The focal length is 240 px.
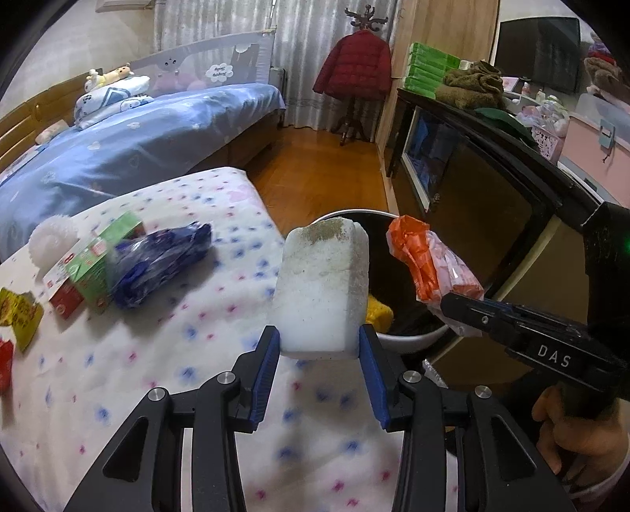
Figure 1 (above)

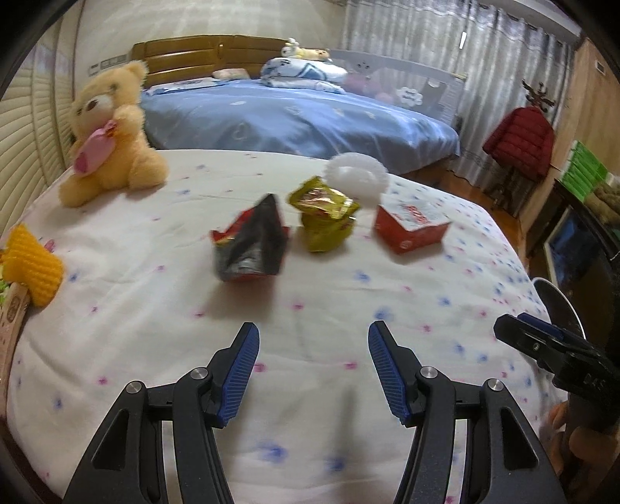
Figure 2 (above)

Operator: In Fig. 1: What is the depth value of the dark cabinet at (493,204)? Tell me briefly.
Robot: 329 mm from the camera.
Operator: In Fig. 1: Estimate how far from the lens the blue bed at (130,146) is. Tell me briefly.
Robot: Roughly 453 mm.
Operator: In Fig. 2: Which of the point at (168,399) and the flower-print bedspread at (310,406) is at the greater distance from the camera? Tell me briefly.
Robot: The flower-print bedspread at (310,406), I'd say.
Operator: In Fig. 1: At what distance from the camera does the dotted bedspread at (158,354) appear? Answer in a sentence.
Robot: That's 143 mm.
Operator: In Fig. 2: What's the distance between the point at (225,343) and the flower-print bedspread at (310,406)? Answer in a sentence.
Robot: That's roughly 68 mm.
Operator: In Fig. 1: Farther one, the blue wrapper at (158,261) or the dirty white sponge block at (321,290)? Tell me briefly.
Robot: Looks like the blue wrapper.
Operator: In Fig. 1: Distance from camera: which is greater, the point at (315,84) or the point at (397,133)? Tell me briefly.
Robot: The point at (315,84), by depth.
